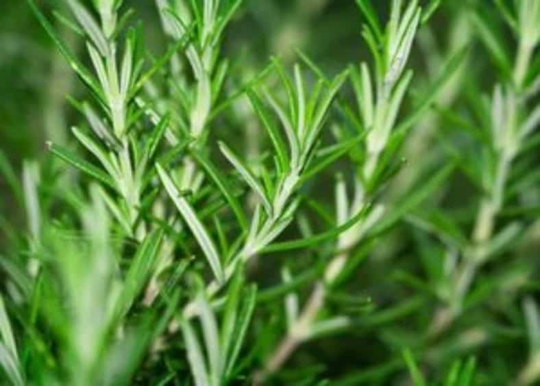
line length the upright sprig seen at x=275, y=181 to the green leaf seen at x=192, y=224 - 3 cm.
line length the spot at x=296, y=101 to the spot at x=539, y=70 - 8 cm.
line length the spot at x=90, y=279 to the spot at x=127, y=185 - 6 cm.
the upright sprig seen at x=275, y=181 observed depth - 29 cm.
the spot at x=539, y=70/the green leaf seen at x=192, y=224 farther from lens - The spot at x=539, y=70.
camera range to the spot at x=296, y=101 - 28 cm.
